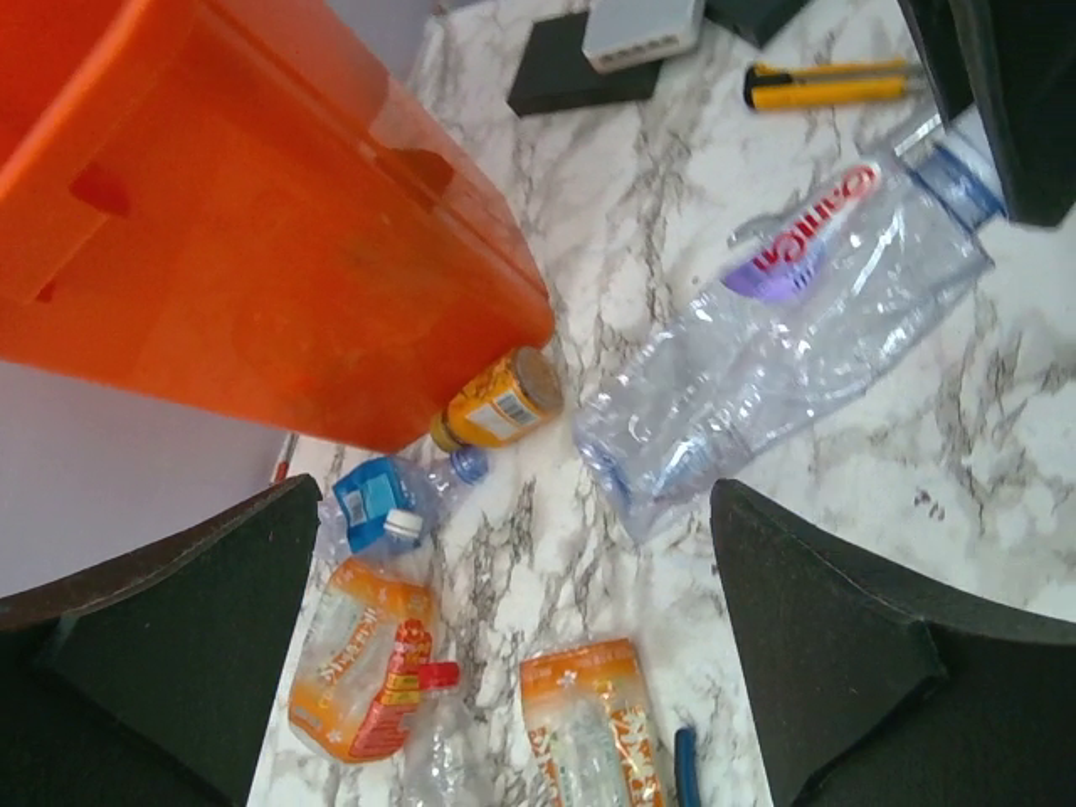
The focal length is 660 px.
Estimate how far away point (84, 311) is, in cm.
37.8
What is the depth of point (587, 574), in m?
0.504
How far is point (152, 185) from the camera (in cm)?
32.8
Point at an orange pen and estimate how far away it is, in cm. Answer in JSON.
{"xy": [828, 84], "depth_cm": 49.7}
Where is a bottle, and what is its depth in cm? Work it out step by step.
Location: (809, 320)
Endpoints: (747, 259), (863, 392)
Size in pixels = √((863 − 747)² + (392 − 259)²) = 176 px
Real size ≈ 5.9 cm
Depth = focal length × real size / size in pixels = 660 × 5.9 / 176 = 22.1 cm
